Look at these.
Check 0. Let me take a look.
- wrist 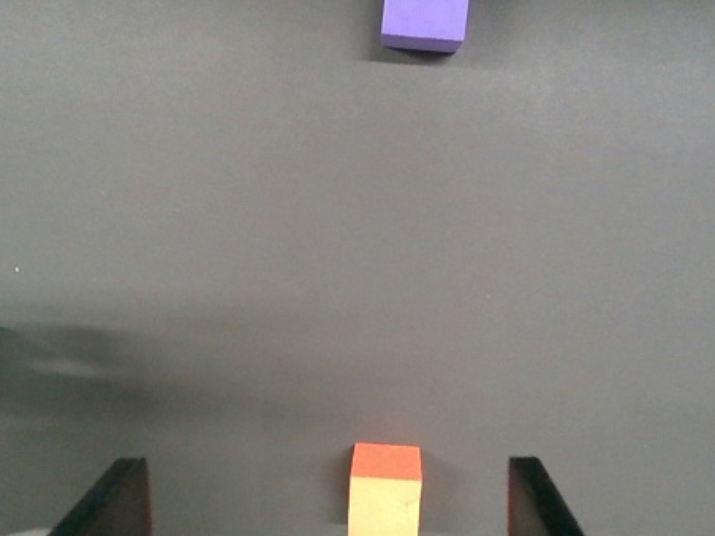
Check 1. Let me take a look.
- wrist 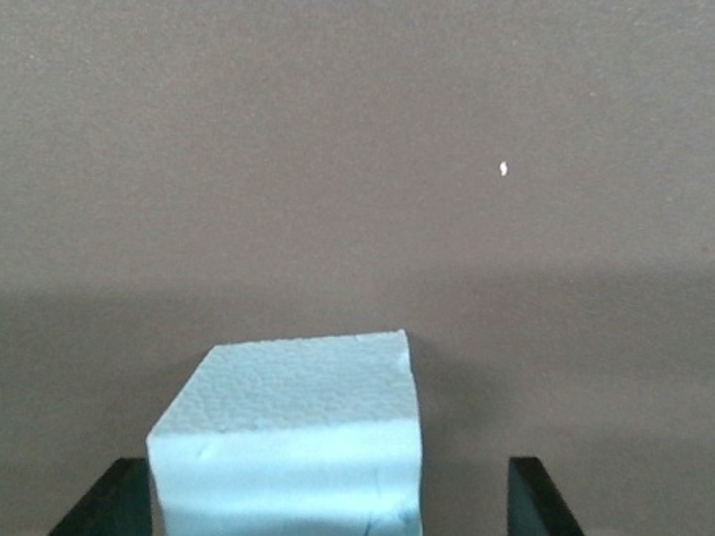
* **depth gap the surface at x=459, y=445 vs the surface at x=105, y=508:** 6 cm
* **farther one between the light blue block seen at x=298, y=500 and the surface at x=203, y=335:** The surface at x=203, y=335
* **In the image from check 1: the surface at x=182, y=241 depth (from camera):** 17 cm
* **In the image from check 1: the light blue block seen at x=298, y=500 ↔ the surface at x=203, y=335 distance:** 7 cm
